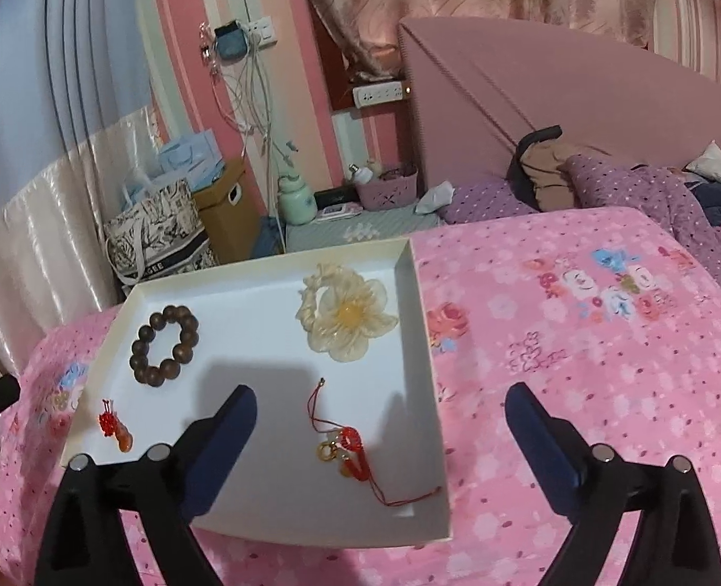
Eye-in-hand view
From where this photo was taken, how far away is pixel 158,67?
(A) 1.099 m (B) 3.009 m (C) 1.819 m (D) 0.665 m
(D)
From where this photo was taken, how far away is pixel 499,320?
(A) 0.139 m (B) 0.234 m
(B)
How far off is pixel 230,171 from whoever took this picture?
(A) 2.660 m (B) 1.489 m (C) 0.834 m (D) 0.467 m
(C)
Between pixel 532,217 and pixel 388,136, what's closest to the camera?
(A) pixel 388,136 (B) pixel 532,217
(B)
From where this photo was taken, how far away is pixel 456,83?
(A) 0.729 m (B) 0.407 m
(A)
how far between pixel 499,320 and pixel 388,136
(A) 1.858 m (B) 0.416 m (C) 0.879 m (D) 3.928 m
(C)
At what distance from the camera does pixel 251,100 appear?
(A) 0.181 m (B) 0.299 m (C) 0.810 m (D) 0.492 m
(C)
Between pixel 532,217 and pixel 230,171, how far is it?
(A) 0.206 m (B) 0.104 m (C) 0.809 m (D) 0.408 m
(C)
